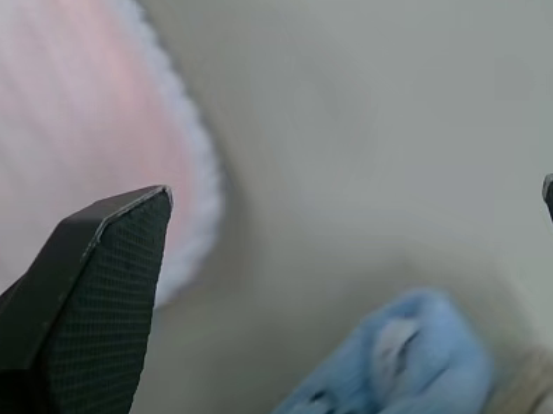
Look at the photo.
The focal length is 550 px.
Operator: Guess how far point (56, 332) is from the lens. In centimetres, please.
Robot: approx. 6.4cm
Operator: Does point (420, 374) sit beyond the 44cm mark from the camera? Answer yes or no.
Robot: no
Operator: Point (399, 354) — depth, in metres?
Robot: approx. 0.191m
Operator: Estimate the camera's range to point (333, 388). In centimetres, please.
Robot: approx. 18.1cm
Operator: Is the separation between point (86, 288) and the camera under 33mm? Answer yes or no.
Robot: no
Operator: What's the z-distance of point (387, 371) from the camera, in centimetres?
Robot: approx. 18.6cm
